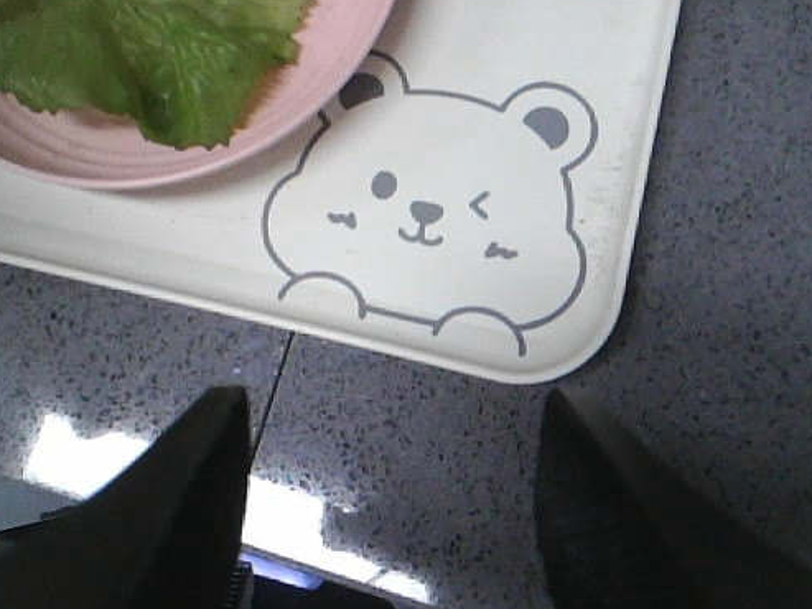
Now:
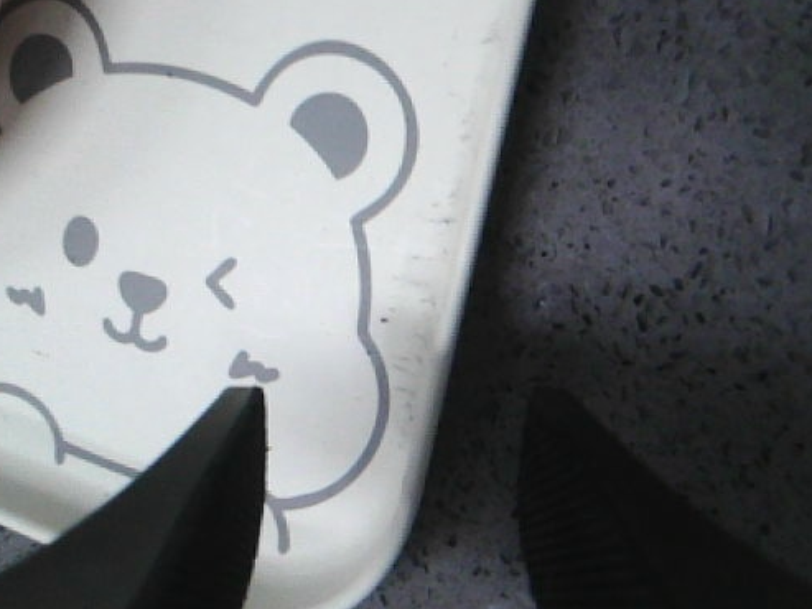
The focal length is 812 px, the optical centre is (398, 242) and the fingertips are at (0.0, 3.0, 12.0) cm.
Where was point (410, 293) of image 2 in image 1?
[597, 206]
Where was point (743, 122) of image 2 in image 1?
[759, 126]
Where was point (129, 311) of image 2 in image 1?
[416, 223]
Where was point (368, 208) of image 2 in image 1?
[570, 164]
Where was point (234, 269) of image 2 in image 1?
[488, 197]
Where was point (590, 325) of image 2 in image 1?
[693, 222]
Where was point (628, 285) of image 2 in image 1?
[711, 202]
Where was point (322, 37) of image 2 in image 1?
[541, 79]
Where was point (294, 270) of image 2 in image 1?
[526, 197]
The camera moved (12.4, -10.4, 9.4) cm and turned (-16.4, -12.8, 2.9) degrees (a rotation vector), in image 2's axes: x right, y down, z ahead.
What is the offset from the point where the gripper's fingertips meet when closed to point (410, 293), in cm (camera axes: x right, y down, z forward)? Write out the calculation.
Match in image 1: (597, 206)
Lens distortion: small
Without the rotation = (597, 206) rotated by (16.4, 12.8, -2.9) degrees = (816, -69)
Shift in x = 816 - 410 = 406 px
Pixels from centre = 816 - 398 = 418 px
Depth = (focal length · move right - pixels from centre · move ahead) / shift = (812 · 12.4 - 418 · 9.4) / 406 = (10068.8 - 3929.2) / 406 = 6139.6 / 406 = 15.1 cm
Right of the camera = (x - centre x) · depth / focal length = (410 - 398) · 15.1 / 812 = 0.2 cm
Down from the camera = (y - centre y) · depth / focal length = (293 - 242) · 15.1 / 812 = 0.9 cm
From the fingertips = (right, down, depth) - fingertips = (0.2, 0.9, 15.1) - (0.0, 3.0, 12.0) = (0.2, -2.1, 3.1) cm
Between the fingers? no
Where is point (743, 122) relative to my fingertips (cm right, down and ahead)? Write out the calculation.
Match in image 1: (759, 126)
Lens distortion: small
Without the rotation = (759, 126) rotated by (16.4, 12.8, -2.9) degrees = (1044, -197)
Shift in y = -197 - 122 = -319 px
Pixels from centre = -197 - 242 = -439 px
Depth = (focal length · move down - pixels from centre · move ahead) / shift = (812 · (-10.4) - (-439) · 9.4) / (-319) = (-8444.8 - (-4126.6)) / (-319) = -4318.2 / (-319) = 13.5 cm
Right of the camera = (x - centre x) · depth / focal length = (743 - 398) · 13.5 / 812 = 5.7 cm
Down from the camera = (y - centre y) · depth / focal length = (122 - 242) · 13.5 / 812 = -2.0 cm
From the fingertips = (right, down, depth) - fingertips = (5.7, -2.0, 13.5) - (0.0, 3.0, 12.0) = (5.7, -5.0, 1.5) cm
Between the fingers? no
